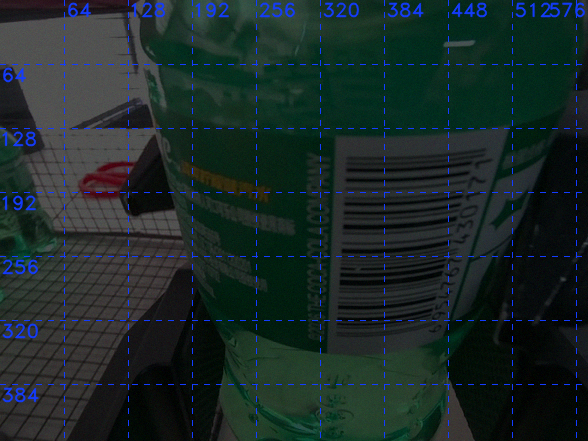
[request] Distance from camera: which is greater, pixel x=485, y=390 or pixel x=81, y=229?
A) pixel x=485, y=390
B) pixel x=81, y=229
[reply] B) pixel x=81, y=229
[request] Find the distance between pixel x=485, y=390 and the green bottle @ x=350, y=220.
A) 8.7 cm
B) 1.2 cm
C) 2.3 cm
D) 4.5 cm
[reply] D) 4.5 cm
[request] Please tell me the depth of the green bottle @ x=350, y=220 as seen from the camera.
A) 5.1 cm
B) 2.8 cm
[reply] A) 5.1 cm
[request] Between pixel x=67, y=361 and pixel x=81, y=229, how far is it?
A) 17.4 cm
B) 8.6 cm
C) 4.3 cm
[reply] A) 17.4 cm
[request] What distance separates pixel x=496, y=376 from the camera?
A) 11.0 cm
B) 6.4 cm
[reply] B) 6.4 cm
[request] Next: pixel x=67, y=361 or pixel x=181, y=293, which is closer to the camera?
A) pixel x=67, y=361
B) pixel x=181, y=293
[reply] B) pixel x=181, y=293
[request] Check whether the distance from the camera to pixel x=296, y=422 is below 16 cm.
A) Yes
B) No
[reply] A) Yes
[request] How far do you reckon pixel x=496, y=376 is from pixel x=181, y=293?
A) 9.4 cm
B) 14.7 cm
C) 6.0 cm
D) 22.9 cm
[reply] C) 6.0 cm
